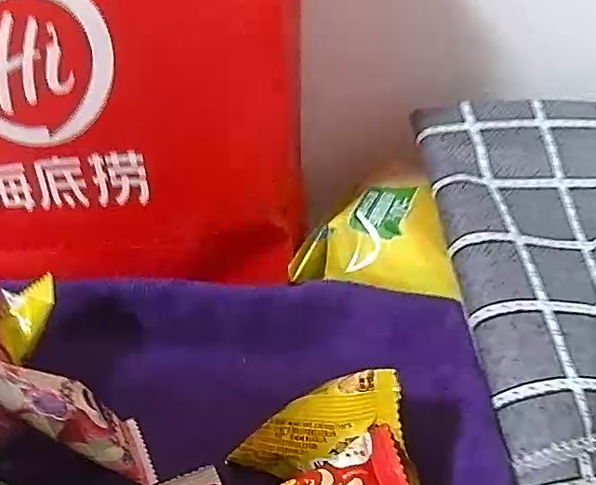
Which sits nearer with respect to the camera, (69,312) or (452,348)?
(452,348)

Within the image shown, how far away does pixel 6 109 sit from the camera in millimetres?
240

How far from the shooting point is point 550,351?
22.3 cm

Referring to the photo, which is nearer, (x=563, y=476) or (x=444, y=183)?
(x=563, y=476)

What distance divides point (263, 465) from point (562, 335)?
0.141 meters

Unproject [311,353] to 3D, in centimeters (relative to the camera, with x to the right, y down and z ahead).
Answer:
(0.7, 5.2, 26.8)

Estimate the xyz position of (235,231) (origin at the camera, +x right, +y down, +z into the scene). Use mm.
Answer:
(-30, -6, 280)

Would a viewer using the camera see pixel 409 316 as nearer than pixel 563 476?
No

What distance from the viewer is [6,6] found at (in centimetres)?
21.1

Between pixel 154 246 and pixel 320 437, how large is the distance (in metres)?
0.139

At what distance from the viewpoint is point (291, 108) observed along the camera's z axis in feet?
0.836

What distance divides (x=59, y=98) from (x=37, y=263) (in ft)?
0.327

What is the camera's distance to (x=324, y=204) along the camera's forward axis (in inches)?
15.36

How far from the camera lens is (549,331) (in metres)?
0.230

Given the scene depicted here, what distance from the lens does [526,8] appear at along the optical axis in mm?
312

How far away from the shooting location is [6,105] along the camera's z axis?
23.9 cm

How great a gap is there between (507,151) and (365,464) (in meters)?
0.203
